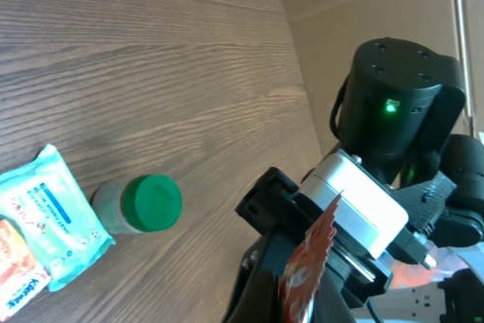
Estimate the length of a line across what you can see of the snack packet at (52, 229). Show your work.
True size ≈ 12.3 cm
Edges: (15, 170), (79, 273)
Apparent size = √((79 - 15)² + (273 - 170)²) = 121 px
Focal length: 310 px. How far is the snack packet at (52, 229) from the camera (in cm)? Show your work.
Distance = focal length · true size / apparent size = 310 · 12.3 / 121 = 31.5 cm
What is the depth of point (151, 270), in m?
0.428
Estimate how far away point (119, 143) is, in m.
0.408
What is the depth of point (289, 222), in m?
0.177
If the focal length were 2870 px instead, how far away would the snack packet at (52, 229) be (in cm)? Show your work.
Distance = focal length · true size / apparent size = 2870 · 12.3 / 121 = 291.7 cm
